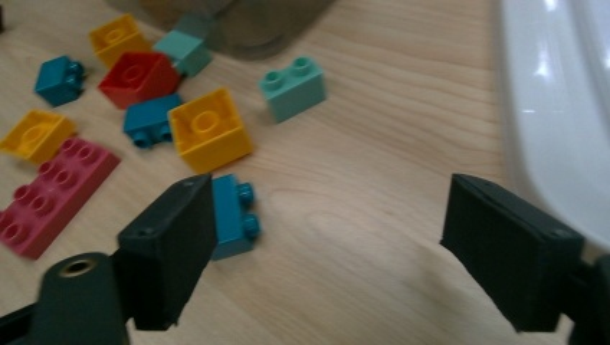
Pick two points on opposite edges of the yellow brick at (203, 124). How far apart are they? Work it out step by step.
True size ≈ 3.5 cm
Opposite edges: (193, 101), (222, 164)
Apparent size = √((222 − 193)² + (164 − 101)²) = 69 px
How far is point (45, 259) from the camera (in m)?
0.15
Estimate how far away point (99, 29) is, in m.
0.21
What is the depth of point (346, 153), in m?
0.15
